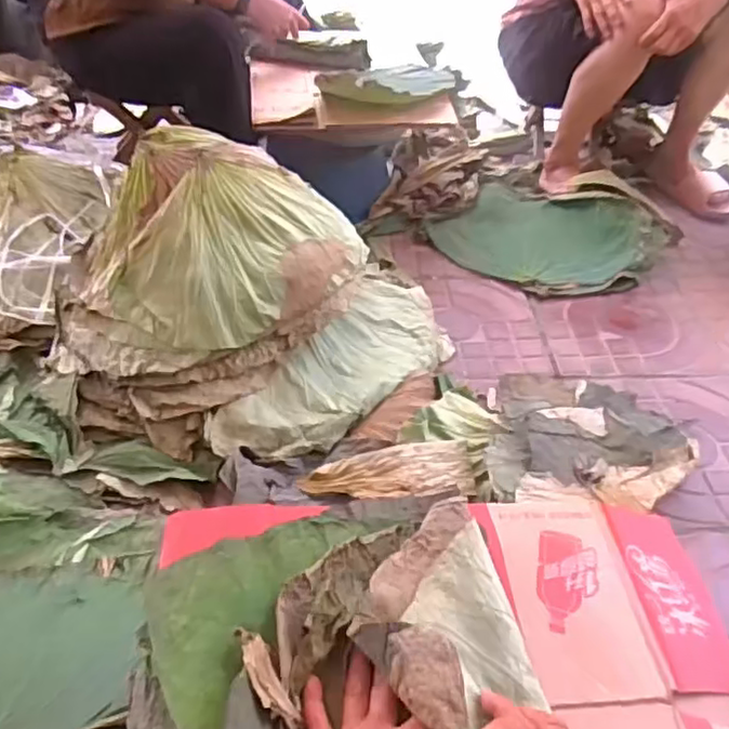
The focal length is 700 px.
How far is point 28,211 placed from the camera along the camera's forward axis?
3.880 ft

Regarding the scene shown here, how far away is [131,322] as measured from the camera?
965 millimetres

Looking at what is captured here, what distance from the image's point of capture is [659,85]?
5.377 ft

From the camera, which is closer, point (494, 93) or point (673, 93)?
point (673, 93)

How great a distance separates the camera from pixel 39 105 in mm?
1854

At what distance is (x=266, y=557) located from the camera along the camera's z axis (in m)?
0.561

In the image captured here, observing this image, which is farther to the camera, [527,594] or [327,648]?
[527,594]

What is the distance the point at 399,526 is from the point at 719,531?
560mm

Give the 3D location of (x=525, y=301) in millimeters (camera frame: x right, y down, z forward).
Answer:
(303, -120, 1317)

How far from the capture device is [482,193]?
1.562 meters

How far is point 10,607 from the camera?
75.0 cm

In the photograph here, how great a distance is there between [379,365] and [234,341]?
234 mm

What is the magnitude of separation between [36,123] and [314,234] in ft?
3.919

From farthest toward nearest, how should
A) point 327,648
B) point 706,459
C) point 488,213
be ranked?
1. point 488,213
2. point 706,459
3. point 327,648

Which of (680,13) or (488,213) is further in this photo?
(488,213)

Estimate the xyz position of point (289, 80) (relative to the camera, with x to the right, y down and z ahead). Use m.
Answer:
(-0.150, -0.567, 1.392)

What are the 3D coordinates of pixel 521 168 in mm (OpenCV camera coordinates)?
(368, -459, 1631)

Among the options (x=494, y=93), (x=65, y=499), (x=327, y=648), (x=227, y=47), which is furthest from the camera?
(x=494, y=93)

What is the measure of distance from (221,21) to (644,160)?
1.039 meters

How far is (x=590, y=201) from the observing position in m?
1.409

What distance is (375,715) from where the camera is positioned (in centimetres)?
46.1

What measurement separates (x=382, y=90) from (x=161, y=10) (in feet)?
1.434

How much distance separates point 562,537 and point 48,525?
2.071ft
